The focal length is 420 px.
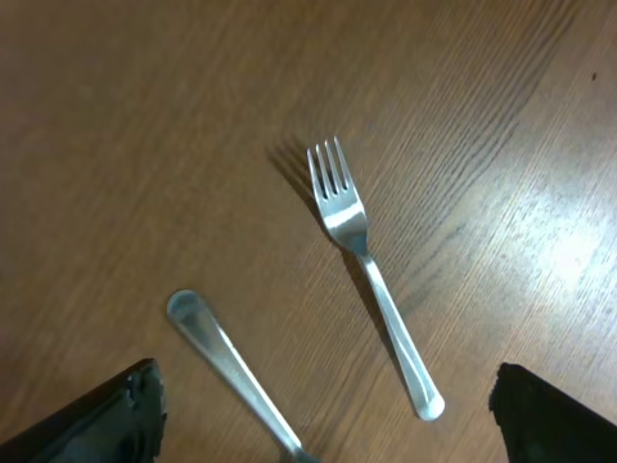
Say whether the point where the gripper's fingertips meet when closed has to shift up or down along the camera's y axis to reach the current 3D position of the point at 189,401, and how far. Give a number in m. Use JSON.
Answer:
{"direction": "down", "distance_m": 0.063}

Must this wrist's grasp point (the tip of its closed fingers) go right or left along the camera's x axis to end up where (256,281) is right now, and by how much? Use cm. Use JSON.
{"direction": "left", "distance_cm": 3.4}

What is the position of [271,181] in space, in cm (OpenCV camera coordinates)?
(-2.1, -2.9, 24.4)

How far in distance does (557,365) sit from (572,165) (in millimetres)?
142

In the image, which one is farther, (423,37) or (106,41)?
(423,37)

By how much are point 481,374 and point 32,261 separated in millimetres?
278

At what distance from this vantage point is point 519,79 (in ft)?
0.886

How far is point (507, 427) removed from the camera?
8.6 cm

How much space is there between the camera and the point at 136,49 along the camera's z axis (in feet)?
0.751

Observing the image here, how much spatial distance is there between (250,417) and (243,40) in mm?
219

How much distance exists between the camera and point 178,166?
0.771ft

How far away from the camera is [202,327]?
24.0 cm

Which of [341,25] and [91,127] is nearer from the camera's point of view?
[91,127]

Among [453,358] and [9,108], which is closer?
[9,108]

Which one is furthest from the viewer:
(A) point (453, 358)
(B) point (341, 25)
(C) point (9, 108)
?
(A) point (453, 358)

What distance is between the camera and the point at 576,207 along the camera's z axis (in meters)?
0.282

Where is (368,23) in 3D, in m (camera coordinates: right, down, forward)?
(0.037, -0.126, 0.250)

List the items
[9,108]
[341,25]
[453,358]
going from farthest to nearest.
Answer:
1. [453,358]
2. [341,25]
3. [9,108]

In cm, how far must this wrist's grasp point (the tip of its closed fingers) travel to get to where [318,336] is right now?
16.1

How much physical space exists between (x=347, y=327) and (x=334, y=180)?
9.0 centimetres

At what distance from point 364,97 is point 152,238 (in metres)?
0.149

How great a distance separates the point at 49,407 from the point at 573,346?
1.096 feet

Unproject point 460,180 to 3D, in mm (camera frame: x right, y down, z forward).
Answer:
(99, -33, 266)

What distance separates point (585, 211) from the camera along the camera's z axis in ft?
0.931

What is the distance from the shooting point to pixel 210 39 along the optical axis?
23.5 cm

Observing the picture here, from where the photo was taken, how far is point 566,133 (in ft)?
0.912

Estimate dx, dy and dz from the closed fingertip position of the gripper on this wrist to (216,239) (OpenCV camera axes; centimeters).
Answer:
(-5.6, -3.0, 14.6)
